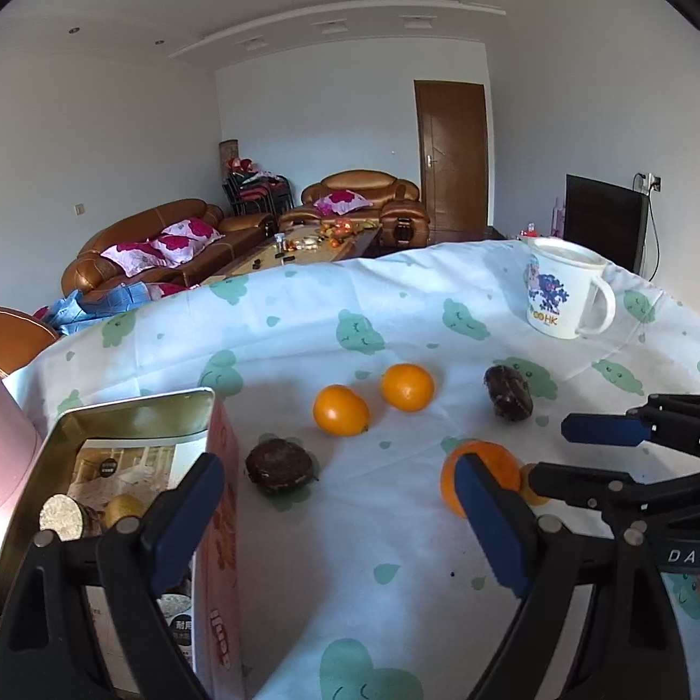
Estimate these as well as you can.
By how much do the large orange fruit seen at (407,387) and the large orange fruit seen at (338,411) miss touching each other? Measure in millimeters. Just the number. 20
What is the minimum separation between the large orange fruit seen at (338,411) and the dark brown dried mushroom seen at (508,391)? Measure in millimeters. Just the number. 89
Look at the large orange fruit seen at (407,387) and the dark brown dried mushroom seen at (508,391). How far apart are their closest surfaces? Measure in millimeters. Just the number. 40
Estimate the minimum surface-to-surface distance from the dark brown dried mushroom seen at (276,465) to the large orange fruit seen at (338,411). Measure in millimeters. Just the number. 27
